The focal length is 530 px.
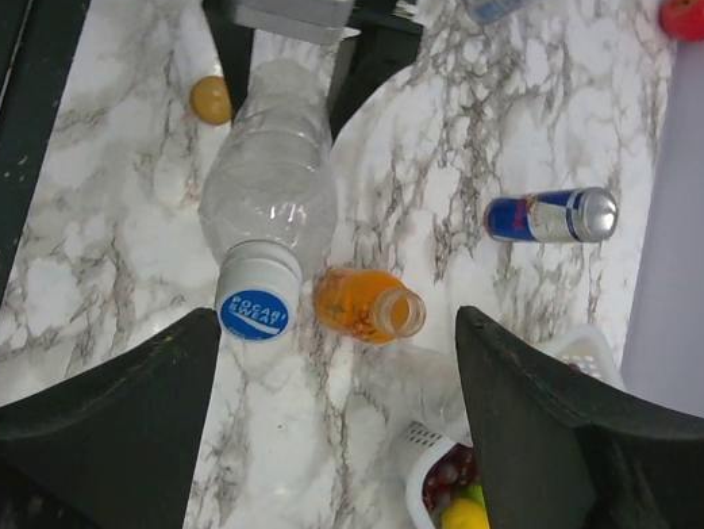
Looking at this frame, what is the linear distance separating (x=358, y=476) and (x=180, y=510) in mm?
446

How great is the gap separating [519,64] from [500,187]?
0.15 metres

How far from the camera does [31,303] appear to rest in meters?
0.40

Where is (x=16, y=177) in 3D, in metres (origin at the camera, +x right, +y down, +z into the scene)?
(-0.253, -0.065, 0.397)

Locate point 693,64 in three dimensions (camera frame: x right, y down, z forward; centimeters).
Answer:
(47.8, -27.9, 72.1)

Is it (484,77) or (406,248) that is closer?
(406,248)

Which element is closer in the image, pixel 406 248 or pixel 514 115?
pixel 406 248

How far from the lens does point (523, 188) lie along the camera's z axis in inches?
24.31

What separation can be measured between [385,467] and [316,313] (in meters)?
0.18

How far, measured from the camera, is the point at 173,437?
0.11 meters

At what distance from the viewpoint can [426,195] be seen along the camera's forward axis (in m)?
0.56

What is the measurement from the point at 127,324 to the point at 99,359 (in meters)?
0.03

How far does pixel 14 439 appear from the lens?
65 mm

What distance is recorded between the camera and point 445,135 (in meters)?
0.56

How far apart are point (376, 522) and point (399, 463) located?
90mm

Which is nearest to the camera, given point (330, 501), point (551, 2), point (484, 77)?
point (330, 501)

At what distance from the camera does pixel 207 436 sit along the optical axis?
0.46 m

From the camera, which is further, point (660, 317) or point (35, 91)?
point (660, 317)

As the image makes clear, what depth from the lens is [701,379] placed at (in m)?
0.63

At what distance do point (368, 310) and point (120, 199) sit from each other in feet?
0.71

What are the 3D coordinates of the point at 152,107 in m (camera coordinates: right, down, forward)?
(-0.164, -0.129, 0.432)

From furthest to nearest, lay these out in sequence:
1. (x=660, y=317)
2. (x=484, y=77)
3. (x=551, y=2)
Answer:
1. (x=660, y=317)
2. (x=551, y=2)
3. (x=484, y=77)

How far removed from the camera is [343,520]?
0.53 meters
